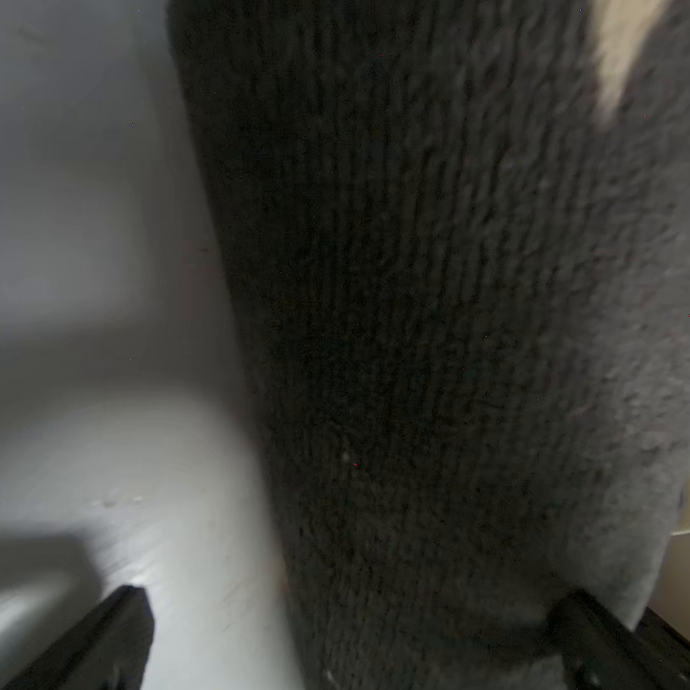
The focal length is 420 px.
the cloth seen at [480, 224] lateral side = right
